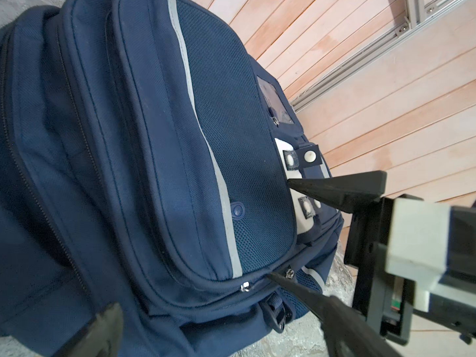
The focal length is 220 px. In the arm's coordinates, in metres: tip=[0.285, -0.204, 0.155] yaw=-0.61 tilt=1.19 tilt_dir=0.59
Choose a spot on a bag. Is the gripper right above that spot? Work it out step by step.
Bag: at (122, 143)
Going straight down, the gripper lands at: (149, 318)
Gap right in the image ≈ -0.047 m
Gap up in the image ≈ 0.087 m
Image right, in the arm's axes = (cos(yaw), sin(yaw)) = (cos(-0.61), sin(-0.61)) = (0.820, -0.573)
Image up, in the arm's axes = (-sin(yaw), cos(yaw)) = (0.573, 0.820)
Move = gap right · image right + gap up · image up = -0.047 · (0.820, -0.573) + 0.087 · (0.573, 0.820) = (0.011, 0.098) m
New position = tip + move = (0.285, -0.204) + (0.011, 0.098) = (0.296, -0.106) m
Distance to move = √(0.011² + 0.098²) = 0.099 m
Lined up (within 0.02 m)? 0.099 ≥ 0.02, so no
